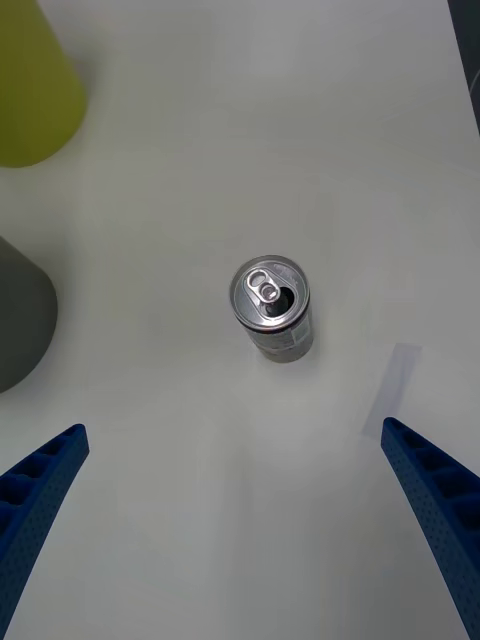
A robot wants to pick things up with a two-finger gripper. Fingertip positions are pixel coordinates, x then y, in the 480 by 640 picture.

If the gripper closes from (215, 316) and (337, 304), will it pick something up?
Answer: Yes

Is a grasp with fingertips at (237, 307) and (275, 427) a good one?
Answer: No

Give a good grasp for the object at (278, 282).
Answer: [[226, 325], [323, 287]]

